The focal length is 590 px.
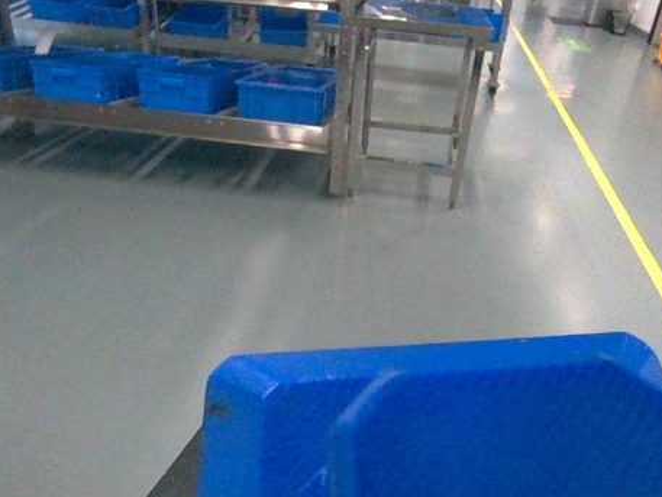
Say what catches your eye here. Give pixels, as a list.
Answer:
- bottom shelf [119,120]

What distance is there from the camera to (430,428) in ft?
0.186

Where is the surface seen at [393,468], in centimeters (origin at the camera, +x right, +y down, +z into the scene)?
(0.6, 2.0, 5.3)

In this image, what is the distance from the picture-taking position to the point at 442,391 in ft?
0.189

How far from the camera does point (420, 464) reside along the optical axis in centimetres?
5.5

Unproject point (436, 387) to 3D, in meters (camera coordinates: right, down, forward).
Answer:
(0.011, 0.014, 0.057)

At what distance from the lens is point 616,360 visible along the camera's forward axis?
58mm

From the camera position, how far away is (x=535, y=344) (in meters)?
0.063

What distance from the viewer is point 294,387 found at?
0.066 metres

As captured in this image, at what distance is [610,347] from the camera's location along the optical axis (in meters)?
0.059

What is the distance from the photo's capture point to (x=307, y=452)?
6.6cm
